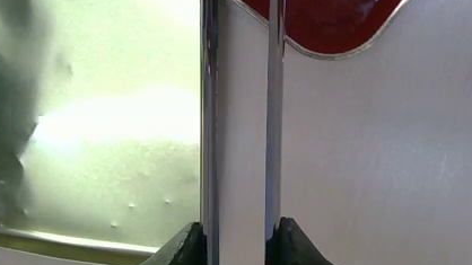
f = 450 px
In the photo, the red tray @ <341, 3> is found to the right of the gripper.
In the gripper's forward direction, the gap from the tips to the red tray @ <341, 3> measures 13cm.
